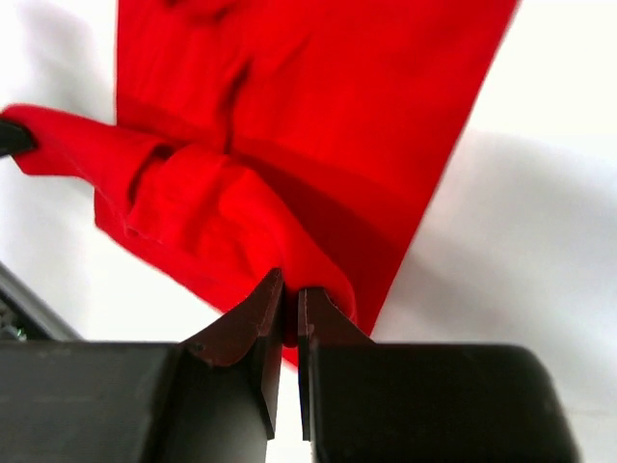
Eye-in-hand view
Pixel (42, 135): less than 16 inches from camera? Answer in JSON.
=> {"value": true}
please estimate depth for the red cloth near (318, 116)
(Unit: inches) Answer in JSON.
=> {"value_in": 8.1}
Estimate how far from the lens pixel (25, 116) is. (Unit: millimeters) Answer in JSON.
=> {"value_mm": 237}
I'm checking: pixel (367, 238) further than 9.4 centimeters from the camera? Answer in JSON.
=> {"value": true}
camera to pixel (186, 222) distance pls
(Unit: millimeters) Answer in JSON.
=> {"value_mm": 203}
